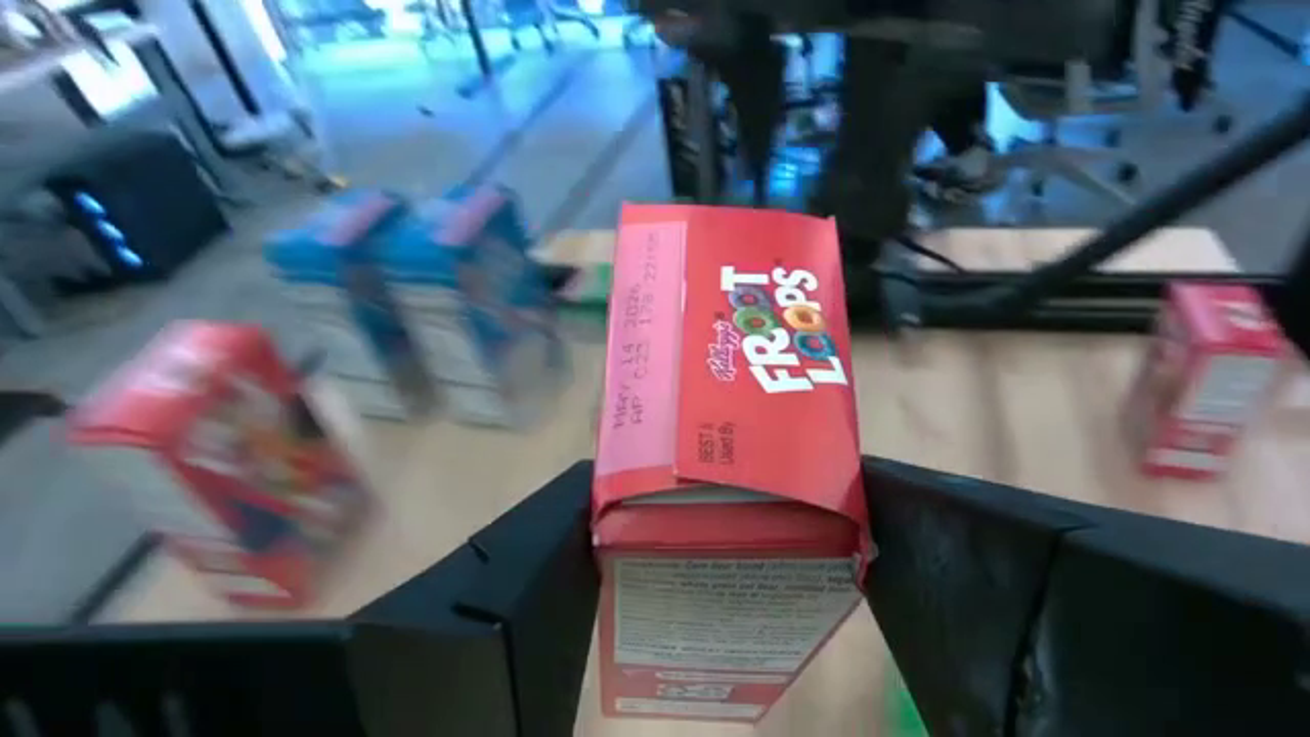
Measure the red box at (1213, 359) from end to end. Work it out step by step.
Real span ≈ 13.6 cm
Endpoints: (1168, 475), (1242, 286)
Apparent span = √((1242 - 1168)² + (475 - 286)²) = 203 px
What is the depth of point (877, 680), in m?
0.398
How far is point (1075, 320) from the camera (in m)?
0.599
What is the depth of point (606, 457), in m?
0.096
